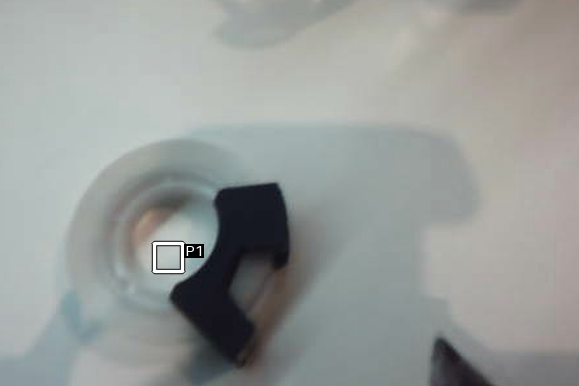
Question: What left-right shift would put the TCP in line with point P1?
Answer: 13 millimeters to the left.

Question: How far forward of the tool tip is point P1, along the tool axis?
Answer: 51 millimeters.

